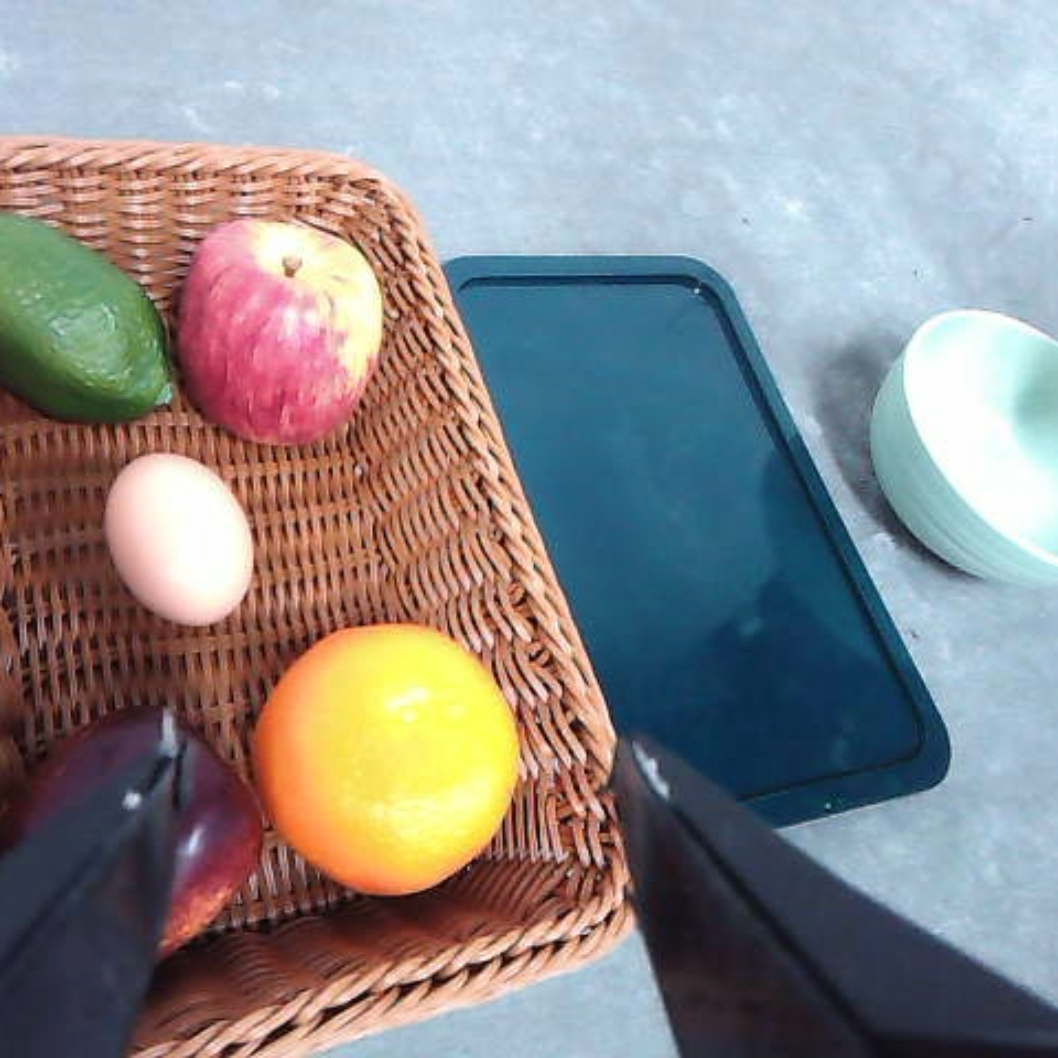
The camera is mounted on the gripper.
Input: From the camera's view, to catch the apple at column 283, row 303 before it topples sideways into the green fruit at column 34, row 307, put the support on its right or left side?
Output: left
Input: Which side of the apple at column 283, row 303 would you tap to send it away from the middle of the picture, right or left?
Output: right
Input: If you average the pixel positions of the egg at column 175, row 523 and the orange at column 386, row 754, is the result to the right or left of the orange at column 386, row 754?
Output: left
